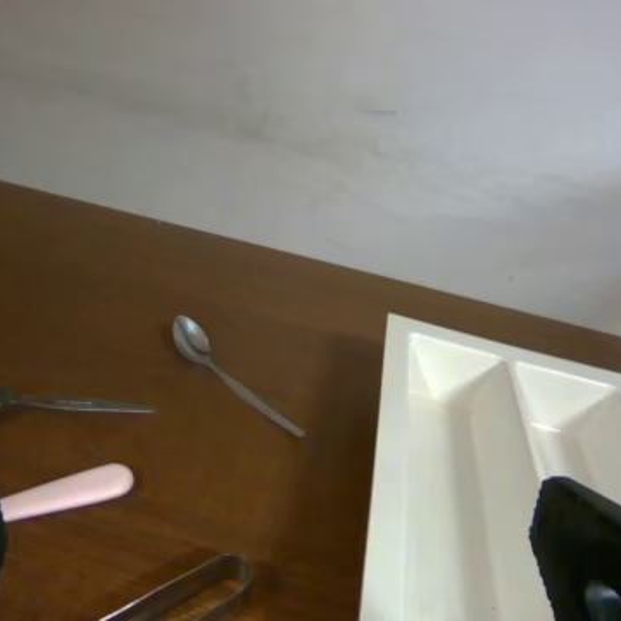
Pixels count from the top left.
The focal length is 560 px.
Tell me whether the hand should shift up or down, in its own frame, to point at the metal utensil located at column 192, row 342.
down

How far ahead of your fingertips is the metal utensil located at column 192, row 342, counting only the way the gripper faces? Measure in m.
0.306m

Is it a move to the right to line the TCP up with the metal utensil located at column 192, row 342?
no

